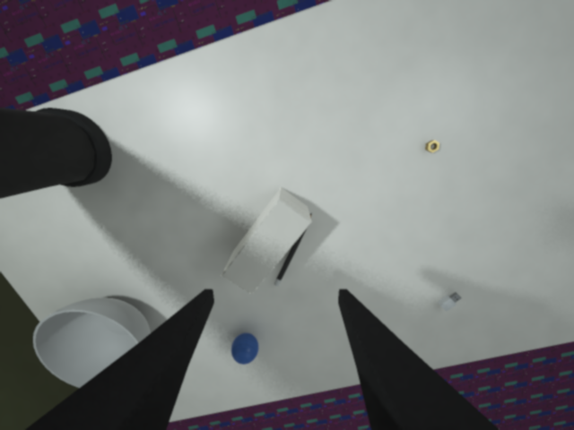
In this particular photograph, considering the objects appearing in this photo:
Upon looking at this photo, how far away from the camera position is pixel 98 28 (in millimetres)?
916

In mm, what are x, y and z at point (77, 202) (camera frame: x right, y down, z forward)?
(-281, -16, 307)

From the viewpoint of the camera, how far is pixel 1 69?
96.3cm

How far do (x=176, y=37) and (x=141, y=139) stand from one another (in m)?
0.94

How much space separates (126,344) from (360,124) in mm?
483

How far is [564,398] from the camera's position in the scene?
156.5cm

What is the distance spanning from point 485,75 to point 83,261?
57.3 cm

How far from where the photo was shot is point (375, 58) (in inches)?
9.99

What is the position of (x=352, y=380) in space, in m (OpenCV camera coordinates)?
(0.117, 0.295, 0.408)

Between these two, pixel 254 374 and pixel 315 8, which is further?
pixel 254 374

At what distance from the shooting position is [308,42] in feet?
0.82

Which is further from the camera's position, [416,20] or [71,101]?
[71,101]

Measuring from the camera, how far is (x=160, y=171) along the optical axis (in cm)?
29.4

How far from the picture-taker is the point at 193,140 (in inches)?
11.08

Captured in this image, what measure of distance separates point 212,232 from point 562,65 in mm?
459

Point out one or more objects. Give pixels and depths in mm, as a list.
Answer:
- bowl (88, 338): 359 mm
- ball (245, 348): 339 mm
- pencil (288, 260): 324 mm
- block (267, 241): 254 mm
- nut (434, 148): 280 mm

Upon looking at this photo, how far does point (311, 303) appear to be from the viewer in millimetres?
356

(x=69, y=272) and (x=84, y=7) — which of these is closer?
(x=69, y=272)
